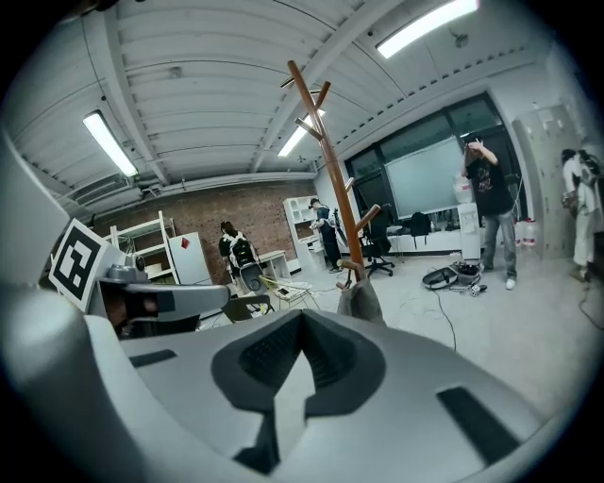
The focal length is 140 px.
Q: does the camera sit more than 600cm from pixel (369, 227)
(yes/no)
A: no
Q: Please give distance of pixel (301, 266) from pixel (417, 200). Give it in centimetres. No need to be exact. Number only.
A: 285
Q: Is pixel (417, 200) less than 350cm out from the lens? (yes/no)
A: yes
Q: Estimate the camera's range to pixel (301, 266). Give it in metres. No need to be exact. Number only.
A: 3.38
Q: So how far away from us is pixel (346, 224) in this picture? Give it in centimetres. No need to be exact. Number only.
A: 36
